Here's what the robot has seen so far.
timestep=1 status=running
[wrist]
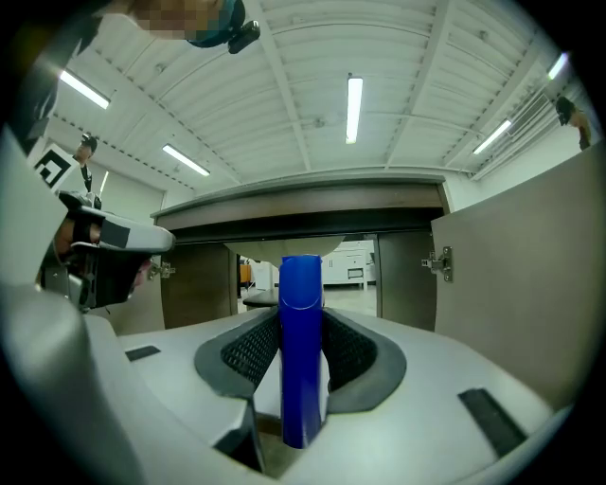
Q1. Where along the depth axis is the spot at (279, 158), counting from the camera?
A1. 293 cm

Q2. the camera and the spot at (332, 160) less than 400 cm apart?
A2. yes

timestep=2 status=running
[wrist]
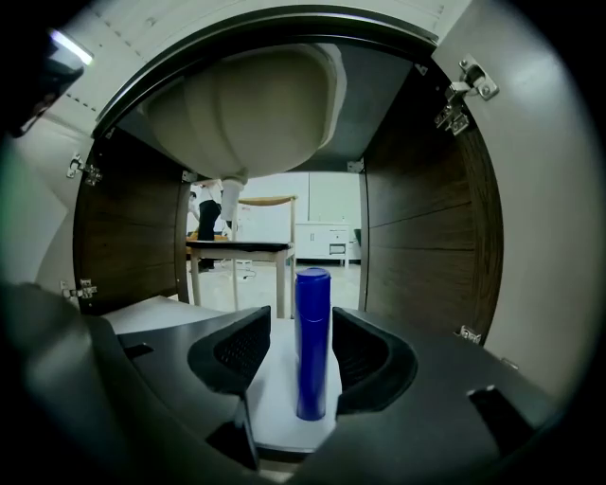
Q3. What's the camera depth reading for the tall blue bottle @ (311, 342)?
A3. 8 cm

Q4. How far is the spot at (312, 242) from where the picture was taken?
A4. 240 cm

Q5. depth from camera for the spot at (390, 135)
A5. 26 cm

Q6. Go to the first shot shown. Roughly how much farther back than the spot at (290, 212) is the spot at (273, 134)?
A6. 198 cm

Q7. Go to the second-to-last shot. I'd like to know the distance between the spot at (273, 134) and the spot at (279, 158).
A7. 69 cm

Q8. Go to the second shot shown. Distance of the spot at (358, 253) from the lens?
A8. 274 cm

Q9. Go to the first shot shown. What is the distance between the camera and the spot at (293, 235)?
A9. 27 cm

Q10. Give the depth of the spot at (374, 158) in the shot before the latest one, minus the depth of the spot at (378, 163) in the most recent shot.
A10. 253 cm

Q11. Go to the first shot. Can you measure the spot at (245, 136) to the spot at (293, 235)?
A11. 289 cm

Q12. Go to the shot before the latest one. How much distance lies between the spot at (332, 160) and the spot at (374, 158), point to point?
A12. 99 cm

